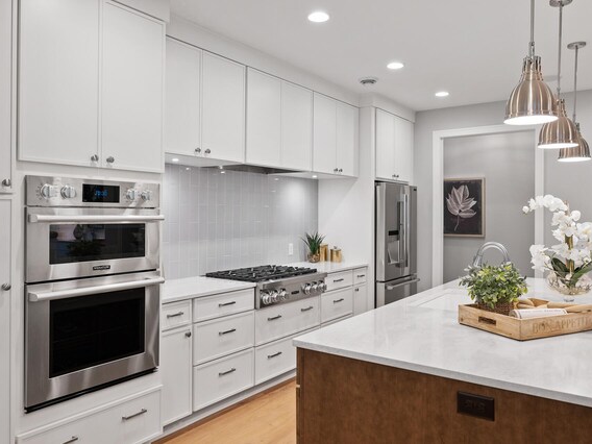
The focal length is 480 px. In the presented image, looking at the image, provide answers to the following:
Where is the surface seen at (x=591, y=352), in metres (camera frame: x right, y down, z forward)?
(1.07, 0.48, 1.76)

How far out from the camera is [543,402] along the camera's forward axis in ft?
4.72

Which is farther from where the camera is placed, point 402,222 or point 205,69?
point 402,222

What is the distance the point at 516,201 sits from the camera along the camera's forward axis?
6090mm

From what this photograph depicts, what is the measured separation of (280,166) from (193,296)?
4.64 ft

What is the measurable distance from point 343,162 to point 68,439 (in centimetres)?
336

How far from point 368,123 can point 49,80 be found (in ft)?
11.0

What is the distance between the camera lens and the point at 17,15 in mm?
2104

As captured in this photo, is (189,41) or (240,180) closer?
(189,41)

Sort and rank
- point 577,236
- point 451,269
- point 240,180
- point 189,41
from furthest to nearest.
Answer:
point 451,269
point 240,180
point 189,41
point 577,236

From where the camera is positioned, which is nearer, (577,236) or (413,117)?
(577,236)

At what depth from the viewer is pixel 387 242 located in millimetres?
5012

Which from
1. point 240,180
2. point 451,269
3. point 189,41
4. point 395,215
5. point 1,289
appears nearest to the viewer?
point 1,289

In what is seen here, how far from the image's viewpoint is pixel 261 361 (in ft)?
11.9

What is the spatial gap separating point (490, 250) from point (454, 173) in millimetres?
1115

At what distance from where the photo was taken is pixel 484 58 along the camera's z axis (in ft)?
12.7

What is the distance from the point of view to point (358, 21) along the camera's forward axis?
314 cm

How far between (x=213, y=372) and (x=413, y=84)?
3.17 metres

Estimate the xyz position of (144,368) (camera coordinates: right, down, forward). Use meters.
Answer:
(-0.83, 0.81, 2.66)

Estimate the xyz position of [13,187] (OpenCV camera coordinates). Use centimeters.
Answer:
(-124, -15, 211)

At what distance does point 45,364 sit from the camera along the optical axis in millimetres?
2222

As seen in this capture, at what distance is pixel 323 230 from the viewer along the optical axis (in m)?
5.23

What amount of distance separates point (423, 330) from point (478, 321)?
24 centimetres
